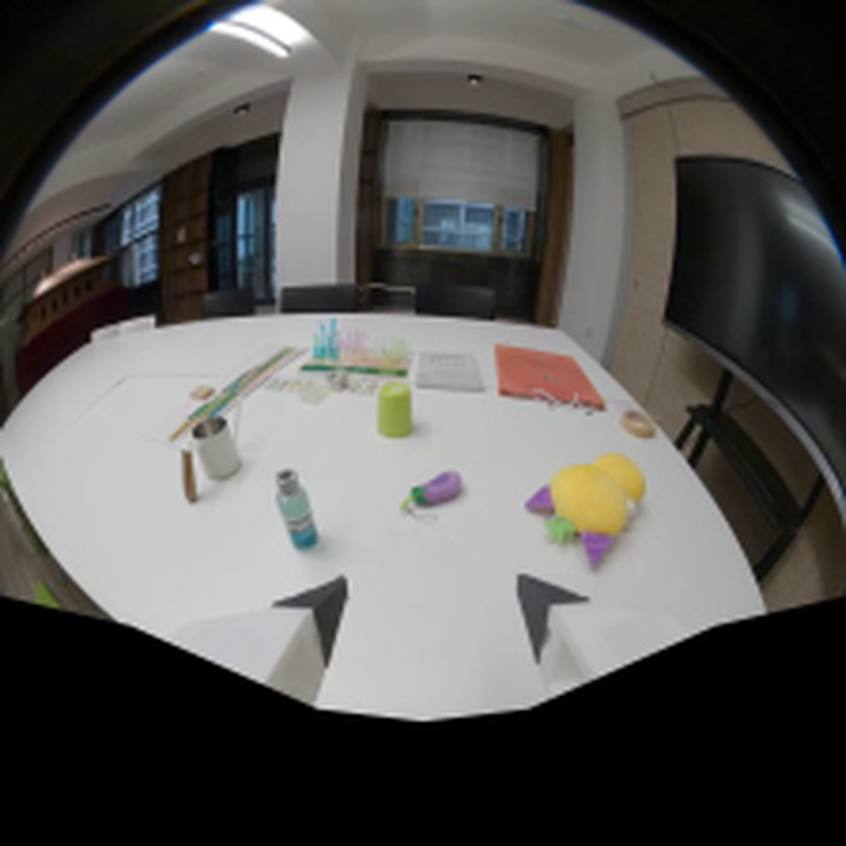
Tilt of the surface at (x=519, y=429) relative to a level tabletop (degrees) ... 0
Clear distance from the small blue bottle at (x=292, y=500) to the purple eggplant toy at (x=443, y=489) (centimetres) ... 13.3
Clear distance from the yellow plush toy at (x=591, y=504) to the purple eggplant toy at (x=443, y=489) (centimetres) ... 10.8
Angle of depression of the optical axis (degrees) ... 32
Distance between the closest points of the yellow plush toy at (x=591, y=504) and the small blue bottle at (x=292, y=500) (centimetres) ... 30.0
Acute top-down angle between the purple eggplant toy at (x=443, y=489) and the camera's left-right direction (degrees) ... 26
